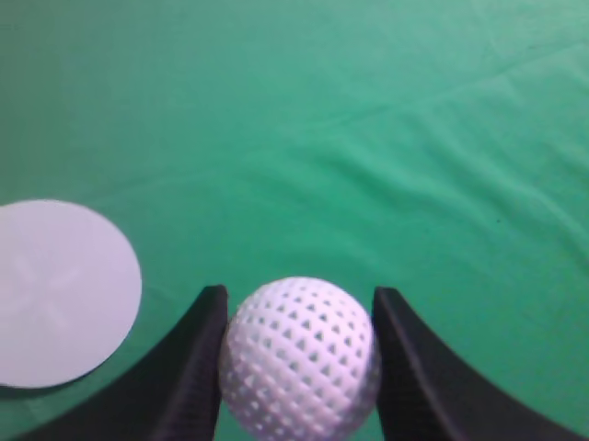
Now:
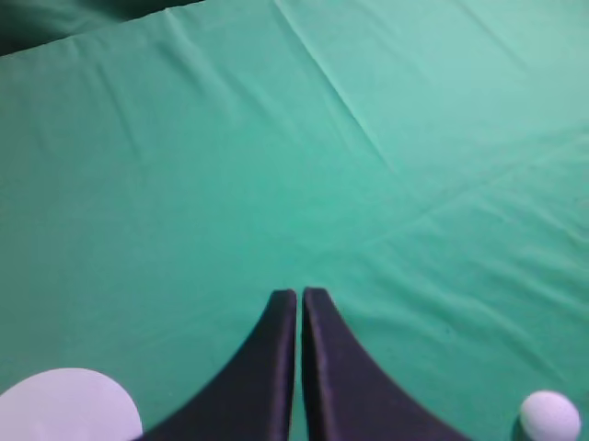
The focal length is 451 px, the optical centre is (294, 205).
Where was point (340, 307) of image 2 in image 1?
[378, 177]
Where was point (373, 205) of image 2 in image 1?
[441, 53]
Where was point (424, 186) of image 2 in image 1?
[511, 36]
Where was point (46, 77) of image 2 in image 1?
out of view
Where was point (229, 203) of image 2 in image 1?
[257, 24]
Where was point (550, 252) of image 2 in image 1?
out of view
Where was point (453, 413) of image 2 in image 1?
[484, 307]
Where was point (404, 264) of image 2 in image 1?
[465, 135]
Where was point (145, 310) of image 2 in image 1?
[145, 149]
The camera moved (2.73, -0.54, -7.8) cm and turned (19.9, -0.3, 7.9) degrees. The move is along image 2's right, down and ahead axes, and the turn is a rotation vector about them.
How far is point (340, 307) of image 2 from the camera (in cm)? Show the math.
Match in image 1: (378, 177)
Lens distortion: small
Without the rotation = (378, 177) rotated by (-19.9, 0.3, -7.9) degrees = (390, 325)
Shift in x = 390 - 340 = 50 px
Pixels from centre = 390 - 294 = 96 px
Depth = (focal length × move right - pixels from centre × move ahead) / shift = (451 × 2.73 - 96 × (-7.8)) / 50 = (1231.23 - (-748.8)) / 50 = 1980.03 / 50 = 39.6 cm
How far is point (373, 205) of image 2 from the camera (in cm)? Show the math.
Match in image 1: (441, 53)
Lens distortion: small
Without the rotation = (441, 53) rotated by (-19.9, 0.3, -7.9) degrees = (424, 197)
Shift in x = 424 - 373 = 51 px
Pixels from centre = 424 - 294 = 130 px
Depth = (focal length × move right - pixels from centre × move ahead) / shift = (451 × 2.73 - 130 × (-7.8)) / 51 = (1231.23 - (-1014)) / 51 = 2245.23 / 51 = 44.0 cm
